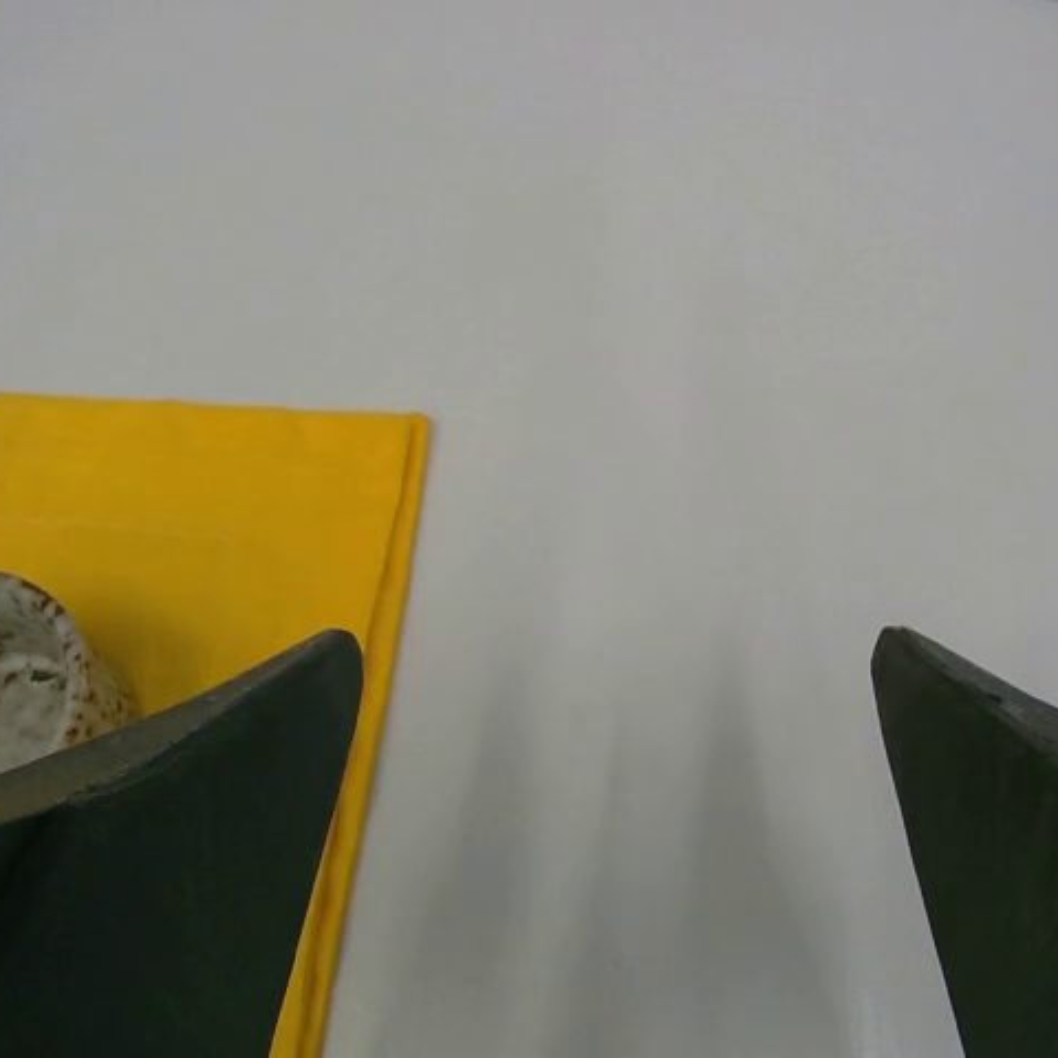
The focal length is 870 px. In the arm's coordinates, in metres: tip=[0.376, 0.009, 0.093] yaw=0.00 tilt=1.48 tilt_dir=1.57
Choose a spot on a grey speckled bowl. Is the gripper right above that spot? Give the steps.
Grey speckled bowl: at (25, 688)
Going straight down, the gripper lands at: (609, 796)
Error right in the image ≈ -0.146 m
Error up in the image ≈ 0.022 m
Image right, in the arm's axes = (cos(yaw), sin(yaw)) = (cos(0.00), sin(0.00)) = (1.000, 0.000)
Image up, in the arm's axes = (-sin(yaw), cos(yaw)) = (0.000, 1.000)
Move = error right * image right + error up * image up = -0.146 * (1.000, 0.000) + 0.022 * (0.000, 1.000) = (-0.146, 0.022) m
New position = tip + move = (0.376, 0.009) + (-0.146, 0.022) = (0.230, 0.031) m
Distance to move = sqrt((-0.146)^2 + 0.022^2) = 0.148 m
Lined up (within 0.02 m)? 0.148 >= 0.02, so no
